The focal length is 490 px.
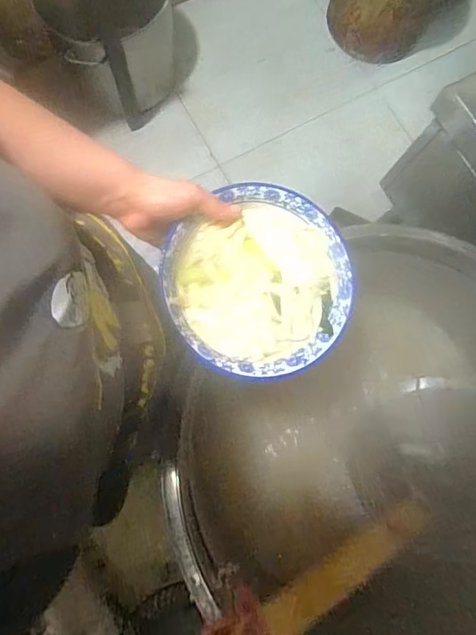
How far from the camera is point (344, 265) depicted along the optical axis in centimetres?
53.5

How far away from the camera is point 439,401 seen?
782 mm

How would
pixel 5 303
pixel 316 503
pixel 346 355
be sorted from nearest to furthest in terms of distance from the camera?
pixel 5 303 → pixel 316 503 → pixel 346 355

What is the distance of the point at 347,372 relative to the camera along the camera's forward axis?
33.68 inches

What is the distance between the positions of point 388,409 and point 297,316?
36.1 cm

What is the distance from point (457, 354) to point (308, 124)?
3.188ft

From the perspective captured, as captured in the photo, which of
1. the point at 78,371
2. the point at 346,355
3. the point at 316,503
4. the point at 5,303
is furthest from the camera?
the point at 346,355

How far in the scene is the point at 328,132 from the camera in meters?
1.475

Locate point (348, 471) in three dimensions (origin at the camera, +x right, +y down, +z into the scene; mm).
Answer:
(167, 222, 790)

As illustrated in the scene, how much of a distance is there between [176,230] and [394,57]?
1390 mm

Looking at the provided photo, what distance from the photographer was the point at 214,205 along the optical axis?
1.626 ft

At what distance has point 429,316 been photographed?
0.825m

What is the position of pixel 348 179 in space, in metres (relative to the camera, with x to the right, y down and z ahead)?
(0.347, -0.442, 1.464)

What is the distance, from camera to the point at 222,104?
1.462 meters

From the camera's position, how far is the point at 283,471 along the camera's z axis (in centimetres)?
81.0

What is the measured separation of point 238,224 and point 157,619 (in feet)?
2.314

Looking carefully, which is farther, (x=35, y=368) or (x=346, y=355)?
(x=346, y=355)

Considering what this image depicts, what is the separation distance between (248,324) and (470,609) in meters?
0.444

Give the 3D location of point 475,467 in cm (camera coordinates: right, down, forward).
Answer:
(33.2, 19.8, 72.8)

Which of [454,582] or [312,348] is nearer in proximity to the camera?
[312,348]

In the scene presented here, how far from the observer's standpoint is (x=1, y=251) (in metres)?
0.227

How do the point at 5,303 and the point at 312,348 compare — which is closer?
the point at 5,303

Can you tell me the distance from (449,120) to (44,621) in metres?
1.063
